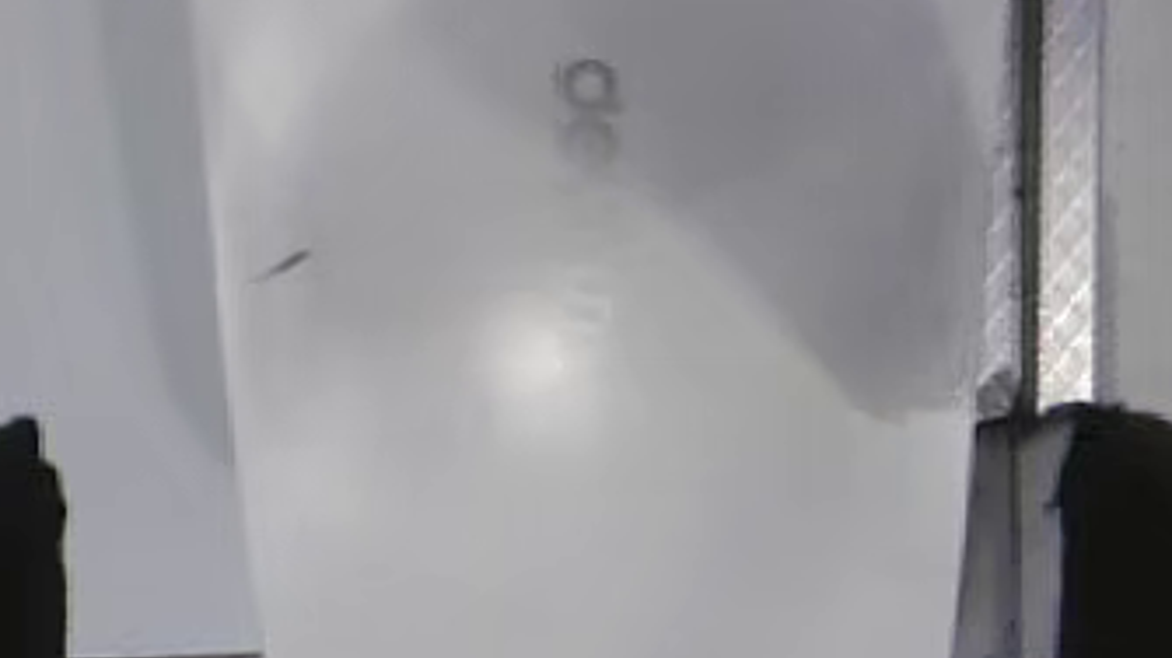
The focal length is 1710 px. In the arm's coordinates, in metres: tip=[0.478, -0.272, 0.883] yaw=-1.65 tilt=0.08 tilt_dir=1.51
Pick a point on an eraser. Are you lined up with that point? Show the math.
Eraser: pixel (596, 89)
Spot straight below the gripper: (569, 331)
Gap right in the image: about 0.002 m
Gap up in the image: about 0.021 m
Image right, in the arm's axes = (cos(yaw), sin(yaw)) = (cos(-1.65), sin(-1.65)) = (-0.079, -0.997)
Image up, in the arm's axes = (-sin(yaw), cos(yaw)) = (0.997, -0.079)
Move = gap right * image right + gap up * image up = 0.002 * (-0.079, -0.997) + 0.021 * (0.997, -0.079) = (0.021, -0.004) m
Goal = tip + move = (0.478, -0.272) + (0.021, -0.004) = (0.499, -0.276) m
Length of the move = sqrt(0.021^2 + (-0.004)^2) = 0.021 m
Lined up (within 0.02 m)? 0.021 >= 0.02, so no
